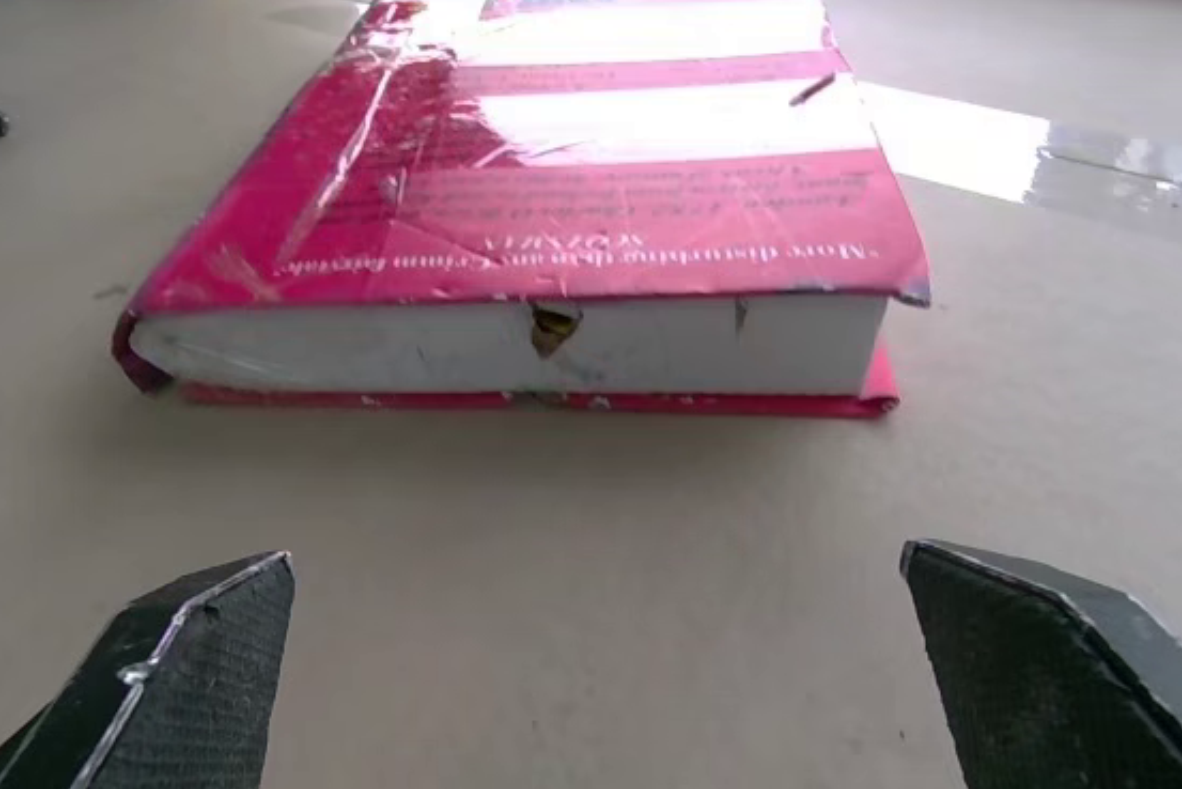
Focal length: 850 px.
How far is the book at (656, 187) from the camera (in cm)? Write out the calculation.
Physical size ≈ 15.0 cm
Opposite edges: (232, 181), (901, 192)
Size in pixels = √((901 − 232)² + (192 − 181)²) = 669 px
Depth = focal length × physical size / size in pixels = 850 × 15.0 / 669 = 19.1 cm
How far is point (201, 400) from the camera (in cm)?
19.2
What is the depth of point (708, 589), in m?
0.15
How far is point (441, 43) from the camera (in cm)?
25.9
